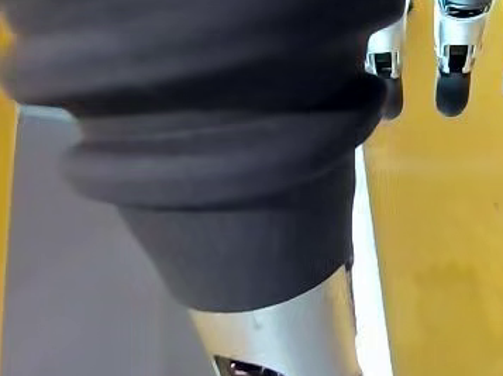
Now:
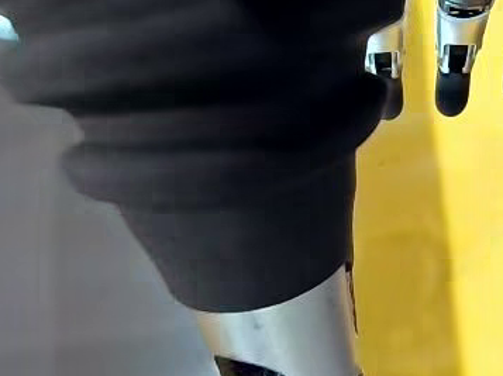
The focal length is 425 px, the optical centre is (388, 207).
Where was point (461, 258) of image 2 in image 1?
out of view
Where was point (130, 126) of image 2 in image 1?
on the gripper
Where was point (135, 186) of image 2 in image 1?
on the gripper
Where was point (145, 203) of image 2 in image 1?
on the gripper
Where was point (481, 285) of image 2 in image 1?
out of view
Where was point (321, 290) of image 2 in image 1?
on the gripper
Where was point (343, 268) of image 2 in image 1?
on the gripper
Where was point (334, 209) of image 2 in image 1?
on the gripper
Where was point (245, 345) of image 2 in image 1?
on the gripper
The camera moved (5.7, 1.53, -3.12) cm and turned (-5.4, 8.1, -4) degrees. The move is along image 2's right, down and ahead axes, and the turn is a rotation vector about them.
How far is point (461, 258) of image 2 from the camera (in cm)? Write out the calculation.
Same point in image 1: out of view, so can't triangulate
Depth by eye ~ 50.5 cm
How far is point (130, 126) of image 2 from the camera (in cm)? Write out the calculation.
Same point in image 1: it moves with the camera, so can't triangulate
Depth by eye ~ 5.0 cm
